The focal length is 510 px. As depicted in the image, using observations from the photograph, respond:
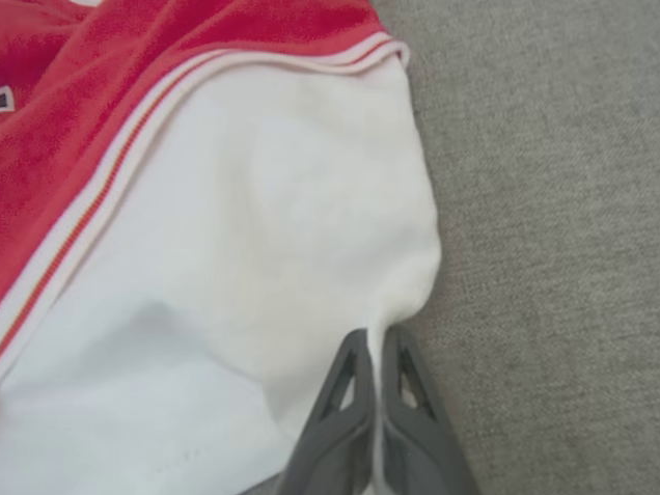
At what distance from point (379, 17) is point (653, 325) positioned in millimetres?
127

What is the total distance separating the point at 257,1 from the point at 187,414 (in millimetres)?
111

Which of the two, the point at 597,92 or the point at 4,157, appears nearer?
the point at 597,92

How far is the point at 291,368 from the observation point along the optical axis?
0.112m

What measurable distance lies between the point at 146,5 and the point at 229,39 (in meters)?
0.036

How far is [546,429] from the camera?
9.6cm

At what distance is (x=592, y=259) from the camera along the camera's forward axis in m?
0.110

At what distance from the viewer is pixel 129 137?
0.473ft

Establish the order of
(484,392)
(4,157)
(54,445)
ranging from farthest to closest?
1. (4,157)
2. (54,445)
3. (484,392)

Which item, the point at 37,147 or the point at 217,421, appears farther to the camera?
the point at 37,147

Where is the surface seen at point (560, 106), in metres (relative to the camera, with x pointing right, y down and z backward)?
(0.061, -0.037, -0.134)

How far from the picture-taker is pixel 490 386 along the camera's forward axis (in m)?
0.104

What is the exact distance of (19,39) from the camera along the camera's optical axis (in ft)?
0.629

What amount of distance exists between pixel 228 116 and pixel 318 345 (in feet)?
0.206

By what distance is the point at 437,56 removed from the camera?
0.515 feet

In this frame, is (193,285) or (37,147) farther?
(37,147)

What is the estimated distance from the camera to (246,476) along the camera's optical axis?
11.4 cm

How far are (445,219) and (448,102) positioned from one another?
0.038m

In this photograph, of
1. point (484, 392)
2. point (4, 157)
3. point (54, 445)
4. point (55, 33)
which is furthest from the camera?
point (55, 33)

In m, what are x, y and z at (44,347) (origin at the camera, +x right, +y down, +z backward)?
(-0.071, 0.025, -0.133)

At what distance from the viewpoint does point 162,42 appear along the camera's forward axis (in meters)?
0.156

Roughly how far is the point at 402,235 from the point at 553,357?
4.5 cm

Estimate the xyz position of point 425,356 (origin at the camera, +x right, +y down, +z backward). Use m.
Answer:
(0.022, 0.025, -0.112)
